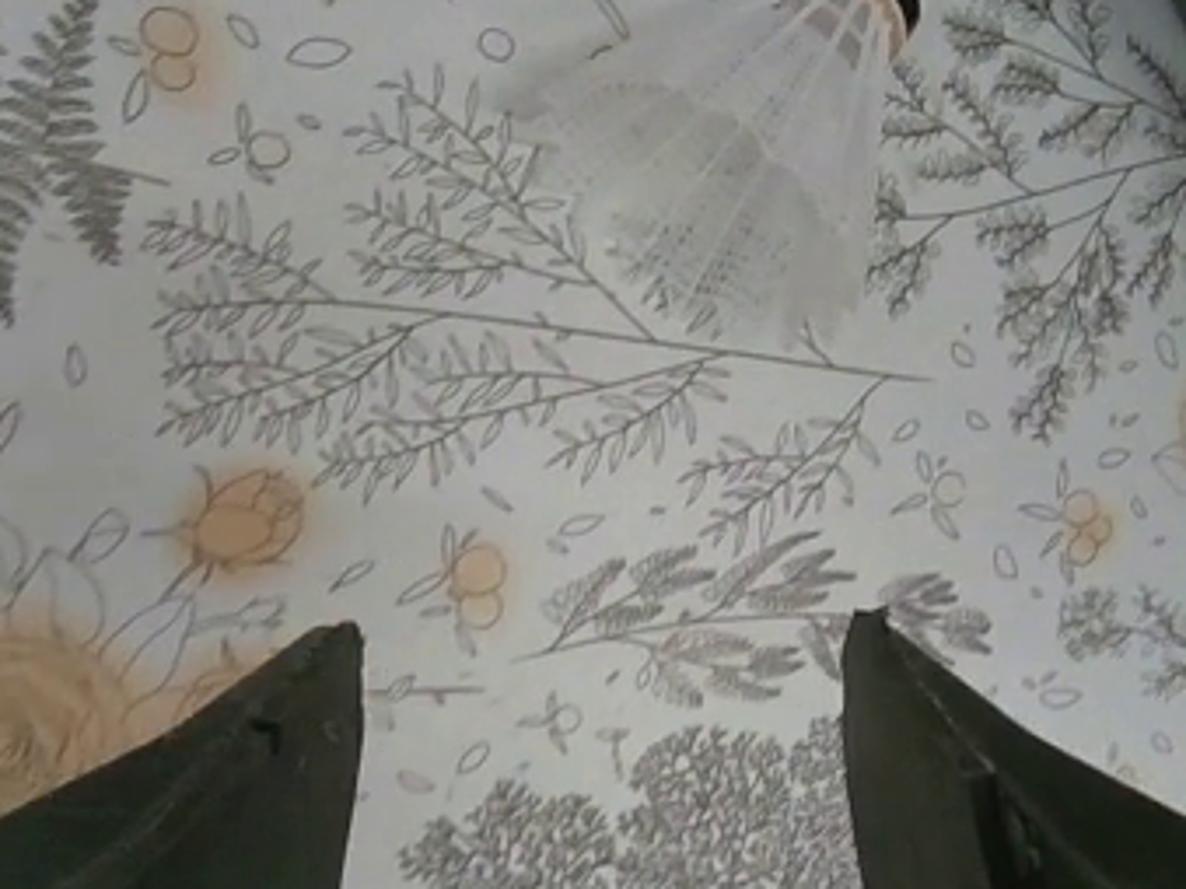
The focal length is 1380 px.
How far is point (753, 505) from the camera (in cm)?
28.2
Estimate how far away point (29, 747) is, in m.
0.24
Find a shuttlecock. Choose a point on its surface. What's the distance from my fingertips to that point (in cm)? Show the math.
Where the fingertips would meet: at (600, 658), depth: about 14.9 cm
Shuttlecock: at (708, 152), depth: about 26.5 cm
Ahead = object depth - fingertip depth = 26.5 - 14.9 = 11.6 cm
Right of the fingertips: about 2.0 cm
Down from the fingertips: about -8.2 cm
Straight-line distance = sqrt(ahead^2 + right^2 + down^2) = sqrt(11.6^2 + 2.0^2 + (-8.2)^2) = 14.3 cm
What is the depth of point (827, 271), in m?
0.28
